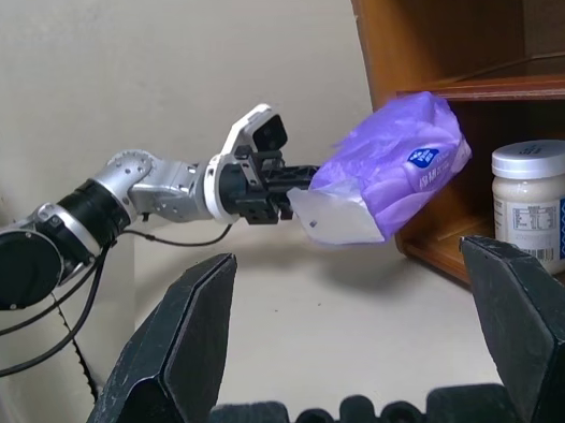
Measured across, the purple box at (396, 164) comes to 8.4 cm.
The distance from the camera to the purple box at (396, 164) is 30.8 cm.
